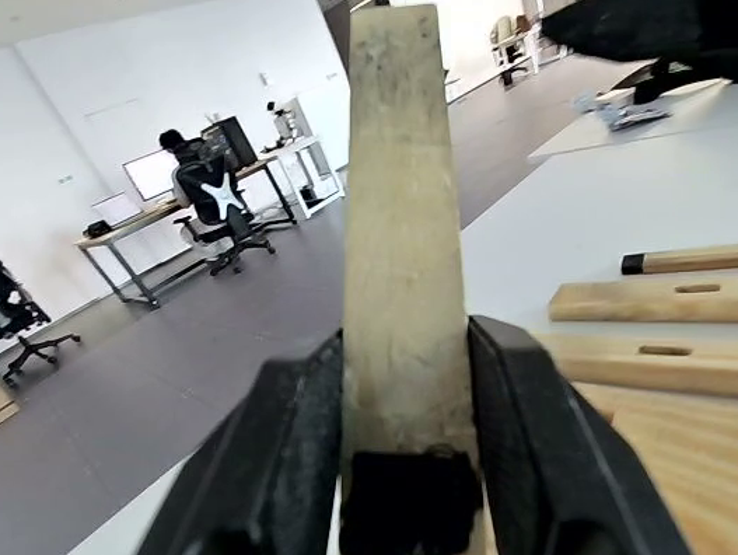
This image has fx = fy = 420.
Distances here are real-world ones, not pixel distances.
### distance point column 328, row 359 and point column 404, row 224
0.041 m

### How far is point column 510, row 407 from where the picture was taken?
0.061 m

### Depth to point column 436, row 30, please.
0.132 m

### Between point column 404, row 224 and point column 328, row 359, what's closest to the camera?
point column 328, row 359

